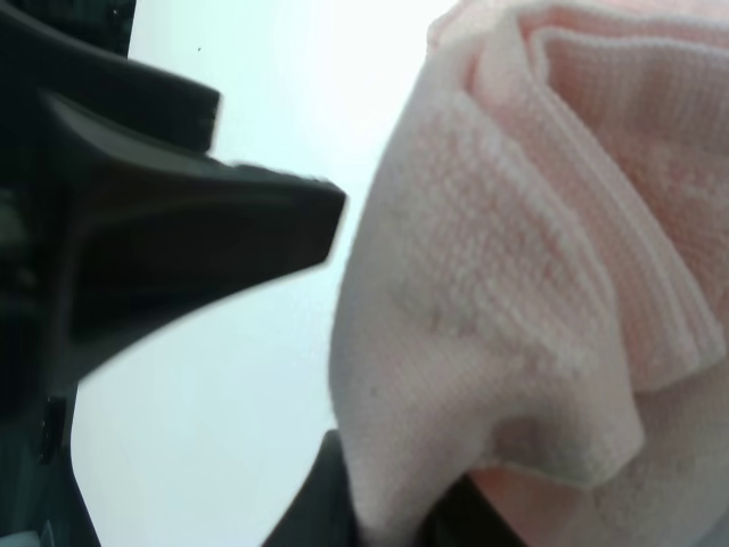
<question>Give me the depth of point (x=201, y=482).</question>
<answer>About 13.8 inches from the camera.</answer>
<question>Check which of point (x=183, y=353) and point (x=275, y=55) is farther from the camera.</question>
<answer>Point (x=183, y=353) is the more distant one.</answer>
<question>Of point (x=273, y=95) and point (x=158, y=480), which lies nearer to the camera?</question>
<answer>Point (x=273, y=95), I think.</answer>
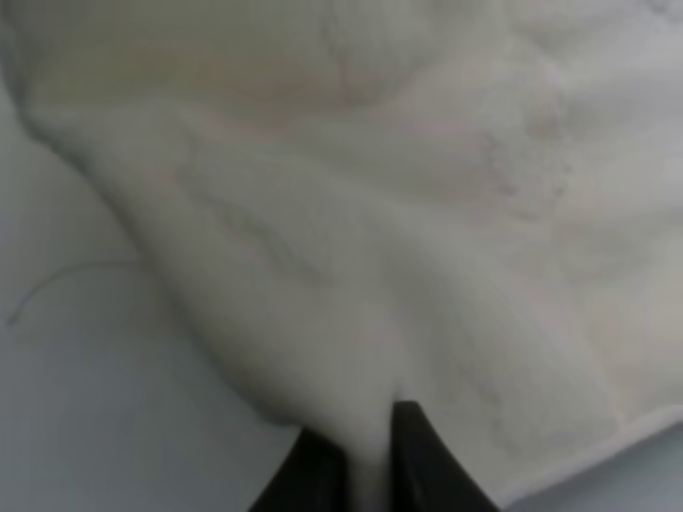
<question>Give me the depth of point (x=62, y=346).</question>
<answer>About 6.3 inches from the camera.</answer>
